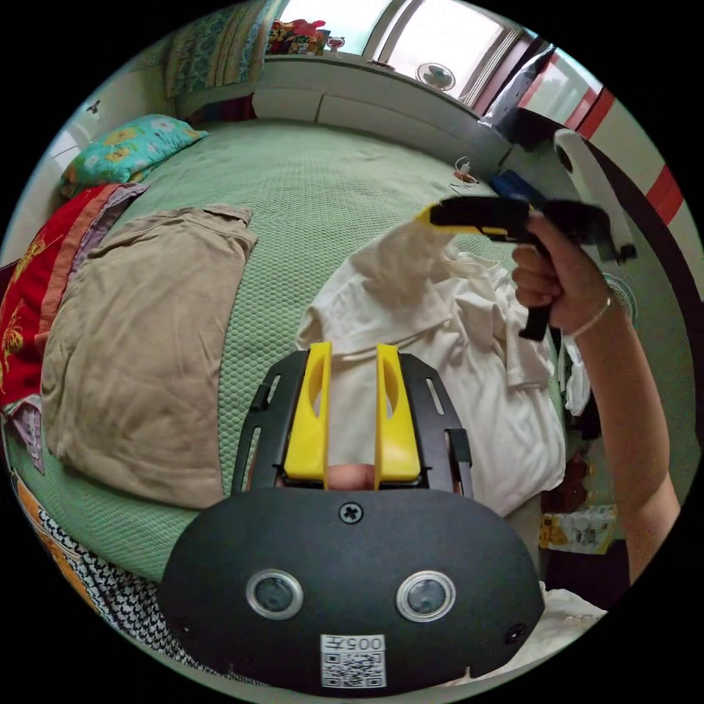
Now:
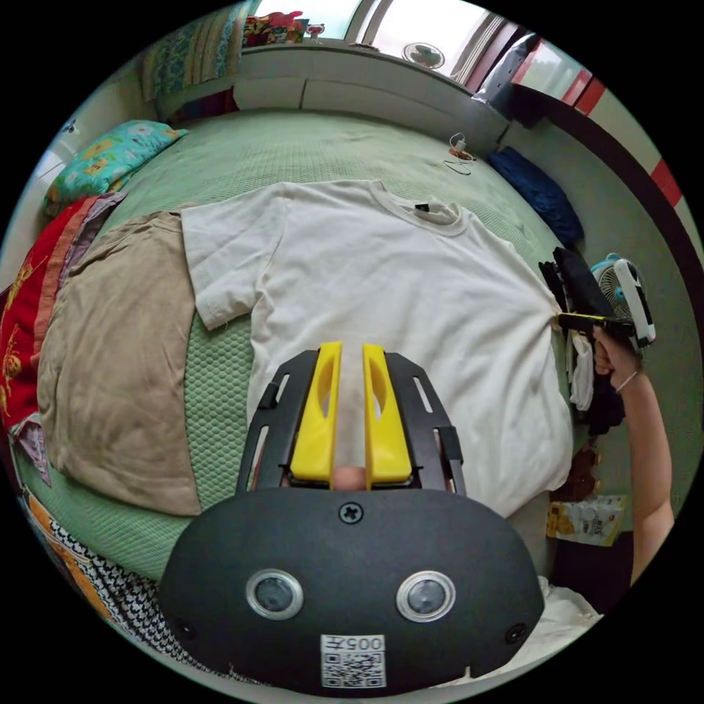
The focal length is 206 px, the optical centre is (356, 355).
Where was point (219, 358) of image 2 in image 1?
[257, 351]
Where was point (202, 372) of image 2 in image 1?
[238, 363]
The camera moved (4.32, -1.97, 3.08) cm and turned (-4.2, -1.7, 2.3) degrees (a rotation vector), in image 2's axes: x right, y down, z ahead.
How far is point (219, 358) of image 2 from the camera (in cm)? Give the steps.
In image 1: (257, 351)
Lens distortion: too large to triangulate
Estimated depth ≈ 20.5 cm
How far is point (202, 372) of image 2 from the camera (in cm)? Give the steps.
In image 1: (238, 363)
Lens distortion: too large to triangulate
Estimated depth ≈ 19.6 cm
